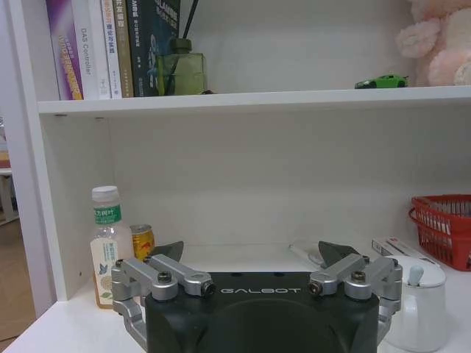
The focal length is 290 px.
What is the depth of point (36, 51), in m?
0.45
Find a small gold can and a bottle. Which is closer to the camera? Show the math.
Small gold can: at (143, 235), depth ~ 59.4 cm
Bottle: at (112, 243), depth ~ 46.4 cm
Depths: 46.4 < 59.4
Closer to the camera: bottle
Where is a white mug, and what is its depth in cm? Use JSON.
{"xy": [419, 326], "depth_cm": 36.2}
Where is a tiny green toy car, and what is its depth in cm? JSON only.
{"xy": [390, 81], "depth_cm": 45.6}
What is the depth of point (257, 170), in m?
0.70
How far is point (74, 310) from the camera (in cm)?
48.1
